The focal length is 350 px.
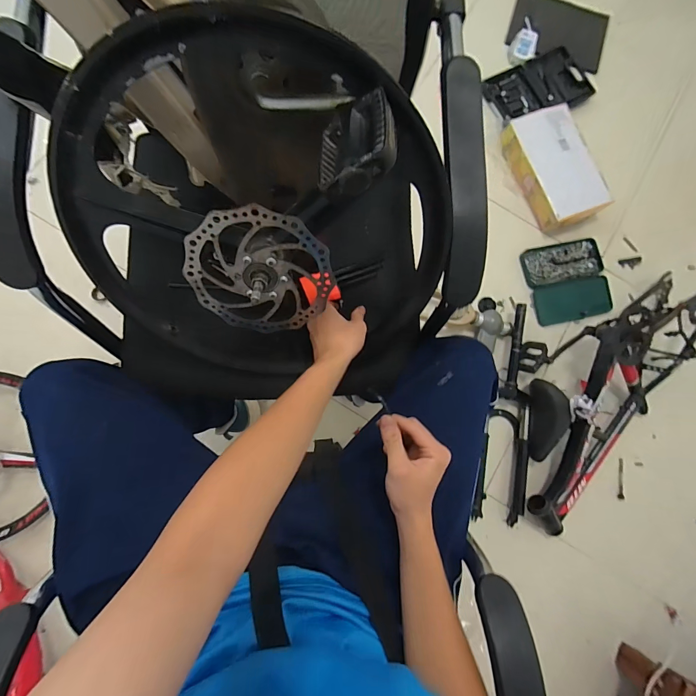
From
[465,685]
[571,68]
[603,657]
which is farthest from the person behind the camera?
[571,68]

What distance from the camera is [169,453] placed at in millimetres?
480

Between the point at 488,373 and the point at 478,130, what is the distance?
0.307 meters

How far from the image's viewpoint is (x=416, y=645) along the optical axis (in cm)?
36.3

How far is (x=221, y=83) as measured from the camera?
12.94 inches

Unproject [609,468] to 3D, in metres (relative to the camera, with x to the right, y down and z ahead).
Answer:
(0.765, 0.352, 1.025)

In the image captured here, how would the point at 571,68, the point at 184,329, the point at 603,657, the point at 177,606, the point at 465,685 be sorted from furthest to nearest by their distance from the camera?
the point at 571,68 > the point at 603,657 > the point at 184,329 > the point at 465,685 > the point at 177,606

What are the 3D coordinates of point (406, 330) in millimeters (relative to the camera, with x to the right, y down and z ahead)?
(96, -28, 574)

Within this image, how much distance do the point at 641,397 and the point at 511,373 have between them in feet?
1.197

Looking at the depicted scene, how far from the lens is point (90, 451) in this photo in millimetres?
413

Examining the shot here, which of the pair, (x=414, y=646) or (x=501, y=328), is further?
(x=501, y=328)

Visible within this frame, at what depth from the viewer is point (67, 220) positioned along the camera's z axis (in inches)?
14.31

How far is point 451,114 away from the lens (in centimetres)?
39.8

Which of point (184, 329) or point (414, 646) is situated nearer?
point (414, 646)

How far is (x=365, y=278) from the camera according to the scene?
1.871 ft

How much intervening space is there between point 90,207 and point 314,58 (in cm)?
26.8

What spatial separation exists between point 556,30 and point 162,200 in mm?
1416

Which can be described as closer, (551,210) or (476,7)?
(551,210)

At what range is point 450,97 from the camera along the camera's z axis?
399 millimetres

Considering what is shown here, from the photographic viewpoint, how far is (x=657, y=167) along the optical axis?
115.3 cm

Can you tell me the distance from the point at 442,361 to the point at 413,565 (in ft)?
0.817

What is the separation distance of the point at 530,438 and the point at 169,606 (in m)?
0.991

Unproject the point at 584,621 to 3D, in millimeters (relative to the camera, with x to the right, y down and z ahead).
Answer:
(658, 763, 977)
